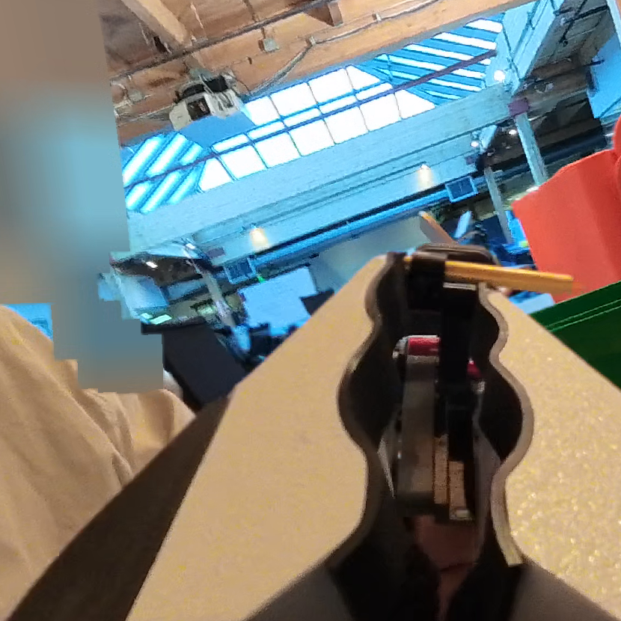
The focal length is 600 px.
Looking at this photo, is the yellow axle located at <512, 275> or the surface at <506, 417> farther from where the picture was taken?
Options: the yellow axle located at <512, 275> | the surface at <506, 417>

the yellow axle located at <512, 275>

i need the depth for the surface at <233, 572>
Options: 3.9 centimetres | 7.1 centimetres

7.1 centimetres

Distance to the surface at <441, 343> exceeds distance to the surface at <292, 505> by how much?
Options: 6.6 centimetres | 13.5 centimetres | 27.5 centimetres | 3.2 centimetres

6.6 centimetres

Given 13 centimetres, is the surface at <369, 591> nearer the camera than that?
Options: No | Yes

Yes

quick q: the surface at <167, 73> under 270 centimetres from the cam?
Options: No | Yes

No

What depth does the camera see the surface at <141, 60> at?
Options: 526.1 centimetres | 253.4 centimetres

526.1 centimetres

